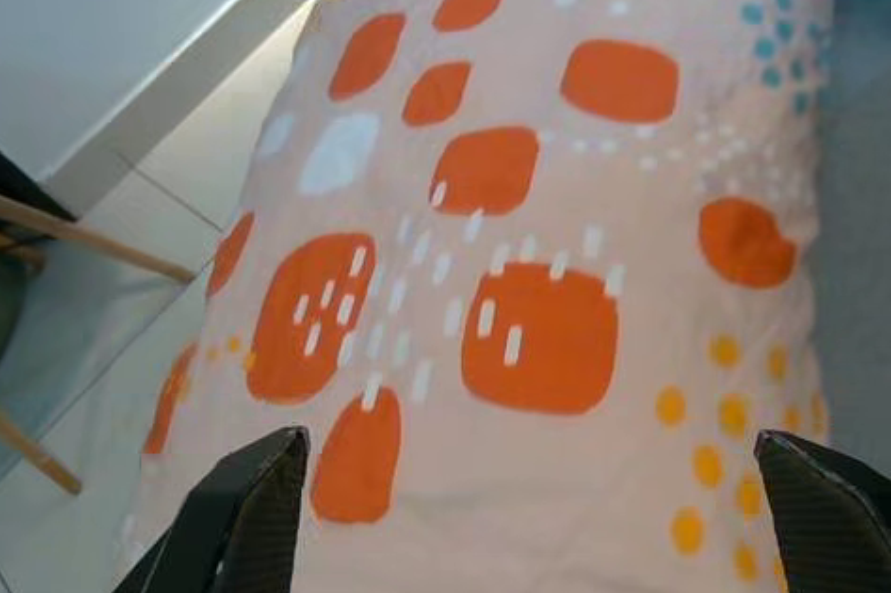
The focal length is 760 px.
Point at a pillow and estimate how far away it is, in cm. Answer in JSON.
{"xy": [507, 268], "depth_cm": 32.7}
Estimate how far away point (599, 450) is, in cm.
28.0
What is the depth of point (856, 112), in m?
0.487
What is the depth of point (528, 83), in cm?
39.2
